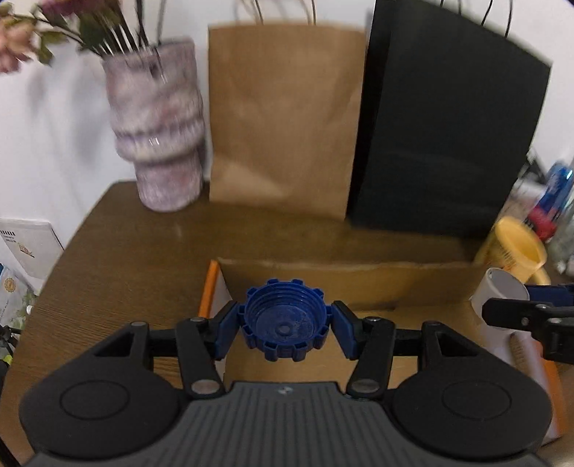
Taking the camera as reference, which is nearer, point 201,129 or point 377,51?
point 377,51

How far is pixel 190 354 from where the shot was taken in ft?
0.246

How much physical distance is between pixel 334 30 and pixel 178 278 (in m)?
0.351

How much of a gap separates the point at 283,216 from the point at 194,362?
12.91 inches

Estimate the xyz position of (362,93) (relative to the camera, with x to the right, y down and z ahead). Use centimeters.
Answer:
(9.8, -18.0, 31.0)

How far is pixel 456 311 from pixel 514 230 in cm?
15.9

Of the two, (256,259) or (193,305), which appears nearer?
(193,305)

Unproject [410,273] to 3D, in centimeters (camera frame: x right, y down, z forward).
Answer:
(12.4, 4.0, 25.3)

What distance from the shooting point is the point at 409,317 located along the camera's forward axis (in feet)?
0.910

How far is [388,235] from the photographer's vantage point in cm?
38.0

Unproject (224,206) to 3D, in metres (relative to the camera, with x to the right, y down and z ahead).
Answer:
(-0.093, -0.041, 0.402)

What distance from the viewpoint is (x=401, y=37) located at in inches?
8.59

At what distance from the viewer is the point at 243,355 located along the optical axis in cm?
23.8

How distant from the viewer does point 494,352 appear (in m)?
0.229

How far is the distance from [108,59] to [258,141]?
23.2 centimetres

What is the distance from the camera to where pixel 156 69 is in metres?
0.239

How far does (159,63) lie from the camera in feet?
0.773

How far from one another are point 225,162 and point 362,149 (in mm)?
197

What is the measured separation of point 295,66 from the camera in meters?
0.290

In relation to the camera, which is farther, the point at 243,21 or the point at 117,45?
the point at 243,21

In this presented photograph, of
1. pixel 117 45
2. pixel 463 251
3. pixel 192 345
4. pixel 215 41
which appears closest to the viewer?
pixel 192 345

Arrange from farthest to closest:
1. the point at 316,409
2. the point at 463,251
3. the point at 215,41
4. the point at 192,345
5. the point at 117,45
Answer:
the point at 463,251 → the point at 215,41 → the point at 117,45 → the point at 192,345 → the point at 316,409

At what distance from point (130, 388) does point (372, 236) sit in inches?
14.33
